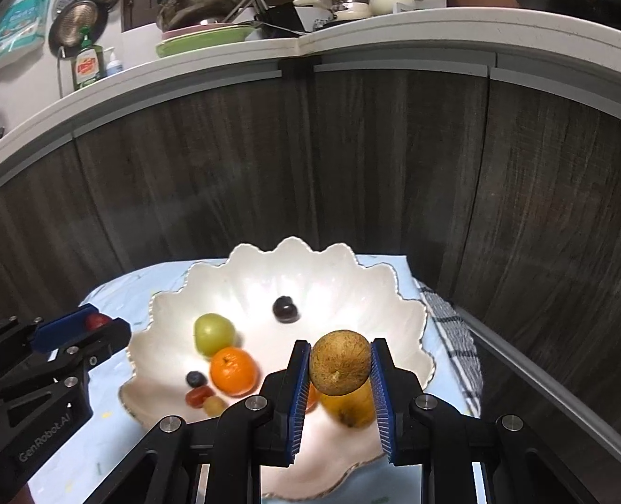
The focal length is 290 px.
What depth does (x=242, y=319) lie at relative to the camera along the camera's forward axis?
332mm

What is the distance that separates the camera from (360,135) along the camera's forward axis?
433 millimetres

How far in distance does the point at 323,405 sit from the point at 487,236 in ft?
0.849

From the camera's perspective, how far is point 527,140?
20.6cm

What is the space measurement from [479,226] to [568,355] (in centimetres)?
19.6

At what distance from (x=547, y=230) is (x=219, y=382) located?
35.4 cm

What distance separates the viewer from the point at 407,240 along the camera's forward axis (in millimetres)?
429

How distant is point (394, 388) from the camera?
0.082 metres

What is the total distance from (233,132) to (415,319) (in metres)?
0.450

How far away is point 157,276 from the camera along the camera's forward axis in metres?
0.433

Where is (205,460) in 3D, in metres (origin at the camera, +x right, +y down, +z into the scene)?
(-0.032, 0.058, 0.063)

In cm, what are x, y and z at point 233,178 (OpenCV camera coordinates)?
(-15.1, -14.4, 54.0)

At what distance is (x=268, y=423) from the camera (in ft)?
0.234

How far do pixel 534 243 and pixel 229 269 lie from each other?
35.0cm

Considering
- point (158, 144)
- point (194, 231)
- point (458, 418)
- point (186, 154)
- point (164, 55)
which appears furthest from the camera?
point (164, 55)

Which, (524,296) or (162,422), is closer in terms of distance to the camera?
(162,422)

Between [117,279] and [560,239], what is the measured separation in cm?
64.0

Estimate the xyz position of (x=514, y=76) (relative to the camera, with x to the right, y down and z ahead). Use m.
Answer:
(0.187, -0.175, 0.187)

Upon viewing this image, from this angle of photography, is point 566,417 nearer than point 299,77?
Yes

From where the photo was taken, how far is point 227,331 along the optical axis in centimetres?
27.5

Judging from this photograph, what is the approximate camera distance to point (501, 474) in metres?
0.043

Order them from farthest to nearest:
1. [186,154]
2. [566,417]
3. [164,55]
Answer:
[164,55]
[186,154]
[566,417]

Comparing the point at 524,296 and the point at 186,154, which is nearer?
the point at 524,296
